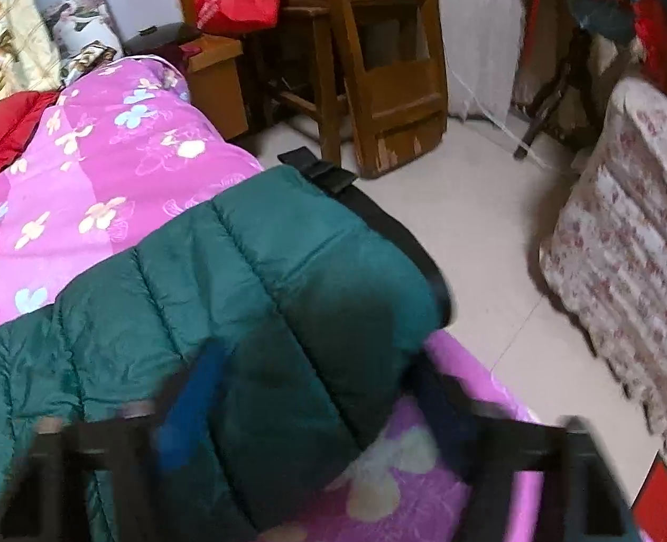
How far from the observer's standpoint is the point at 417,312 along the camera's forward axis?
0.349 feet

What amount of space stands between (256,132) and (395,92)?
49.2cm

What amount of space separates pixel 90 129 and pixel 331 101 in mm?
616

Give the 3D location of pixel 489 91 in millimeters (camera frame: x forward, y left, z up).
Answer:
(945, -578, 637)

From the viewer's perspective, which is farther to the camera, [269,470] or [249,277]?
[249,277]

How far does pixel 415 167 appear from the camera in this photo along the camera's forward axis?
92.3cm

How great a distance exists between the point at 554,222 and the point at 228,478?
1014mm

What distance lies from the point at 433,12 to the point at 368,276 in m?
0.925

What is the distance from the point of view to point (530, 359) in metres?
0.579

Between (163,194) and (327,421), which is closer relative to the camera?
(327,421)

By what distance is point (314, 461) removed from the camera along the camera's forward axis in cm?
9.1

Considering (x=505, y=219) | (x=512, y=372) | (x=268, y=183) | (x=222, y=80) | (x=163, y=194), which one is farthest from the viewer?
(x=505, y=219)

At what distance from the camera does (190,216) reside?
13.7 centimetres

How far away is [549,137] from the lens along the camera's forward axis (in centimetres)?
108.5

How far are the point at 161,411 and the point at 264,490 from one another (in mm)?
45

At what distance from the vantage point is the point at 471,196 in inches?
33.54

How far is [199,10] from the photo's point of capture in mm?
622

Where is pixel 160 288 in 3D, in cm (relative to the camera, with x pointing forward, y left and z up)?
(11.7, 6.9, -0.8)

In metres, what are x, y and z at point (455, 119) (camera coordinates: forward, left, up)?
(1.110, -0.491, 0.588)

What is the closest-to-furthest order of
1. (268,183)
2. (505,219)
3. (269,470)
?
(269,470)
(268,183)
(505,219)

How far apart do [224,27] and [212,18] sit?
5.7cm

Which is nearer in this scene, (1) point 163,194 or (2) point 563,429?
(2) point 563,429

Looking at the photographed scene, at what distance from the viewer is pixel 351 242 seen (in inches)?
4.60
